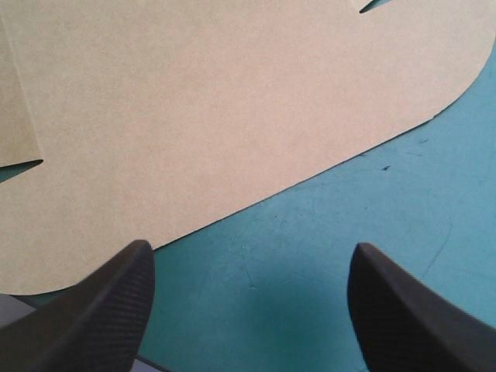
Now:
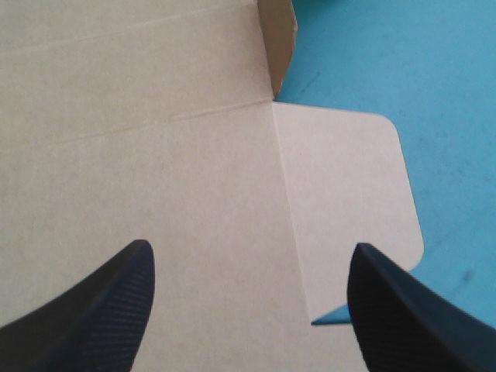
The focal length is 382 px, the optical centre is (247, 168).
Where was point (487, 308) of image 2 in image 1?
out of view
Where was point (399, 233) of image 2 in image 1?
out of view
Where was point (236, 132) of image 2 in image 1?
out of view
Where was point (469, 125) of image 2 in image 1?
out of view
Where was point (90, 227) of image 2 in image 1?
[115, 11]
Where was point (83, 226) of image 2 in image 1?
[108, 12]
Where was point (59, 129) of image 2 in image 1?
out of view
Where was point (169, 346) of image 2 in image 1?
[227, 85]
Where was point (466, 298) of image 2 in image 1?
out of view
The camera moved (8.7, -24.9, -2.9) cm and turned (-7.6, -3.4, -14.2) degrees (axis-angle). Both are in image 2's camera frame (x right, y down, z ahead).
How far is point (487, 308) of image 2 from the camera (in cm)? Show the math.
Same point in image 1: out of view, so can't triangulate
Depth by eye ≈ 29.4 cm
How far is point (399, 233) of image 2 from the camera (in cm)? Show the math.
Same point in image 1: out of view, so can't triangulate
Depth by eye ≈ 31.1 cm
